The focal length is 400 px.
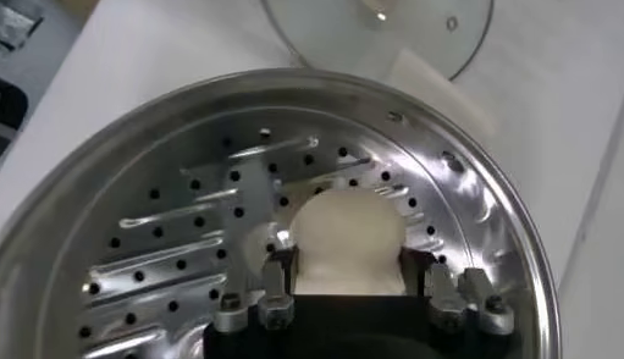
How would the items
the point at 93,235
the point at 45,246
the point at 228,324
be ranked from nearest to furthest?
the point at 228,324, the point at 45,246, the point at 93,235

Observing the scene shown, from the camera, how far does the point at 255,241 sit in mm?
276

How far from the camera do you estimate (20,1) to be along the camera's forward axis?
0.836 m

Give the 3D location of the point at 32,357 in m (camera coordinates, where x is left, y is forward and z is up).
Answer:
(0.145, 0.217, -0.092)

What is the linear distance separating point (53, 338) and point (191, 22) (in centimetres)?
29.6

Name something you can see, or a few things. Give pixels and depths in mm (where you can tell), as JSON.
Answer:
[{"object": "bun", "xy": [344, 241]}, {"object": "perforated tray", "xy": [181, 242], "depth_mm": 255}]

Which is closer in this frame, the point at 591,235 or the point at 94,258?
the point at 94,258

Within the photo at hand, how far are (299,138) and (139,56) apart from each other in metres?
0.220

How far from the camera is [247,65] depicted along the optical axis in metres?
0.407

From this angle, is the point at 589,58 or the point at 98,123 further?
the point at 589,58

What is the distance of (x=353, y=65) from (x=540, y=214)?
0.958 feet

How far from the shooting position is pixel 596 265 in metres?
0.460

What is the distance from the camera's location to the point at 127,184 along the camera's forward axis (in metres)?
0.240

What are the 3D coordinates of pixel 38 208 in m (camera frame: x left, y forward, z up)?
(0.121, 0.182, -0.012)

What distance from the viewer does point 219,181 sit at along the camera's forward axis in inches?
10.16

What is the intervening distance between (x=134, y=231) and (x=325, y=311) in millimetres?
148

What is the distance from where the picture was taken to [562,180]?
484 mm

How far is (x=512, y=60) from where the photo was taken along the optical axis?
468 mm
